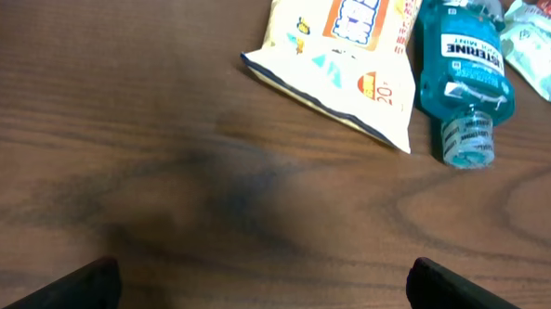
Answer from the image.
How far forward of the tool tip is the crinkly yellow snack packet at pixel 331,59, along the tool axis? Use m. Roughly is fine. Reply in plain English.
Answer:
0.15 m from the fingertips.
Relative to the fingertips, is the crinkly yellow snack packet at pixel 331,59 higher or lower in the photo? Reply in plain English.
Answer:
In the photo, the crinkly yellow snack packet at pixel 331,59 appears higher than the fingertips.
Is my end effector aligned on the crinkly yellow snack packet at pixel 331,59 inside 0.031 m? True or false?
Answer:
False.
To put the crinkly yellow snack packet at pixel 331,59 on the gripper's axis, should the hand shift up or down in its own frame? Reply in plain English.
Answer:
Move up.
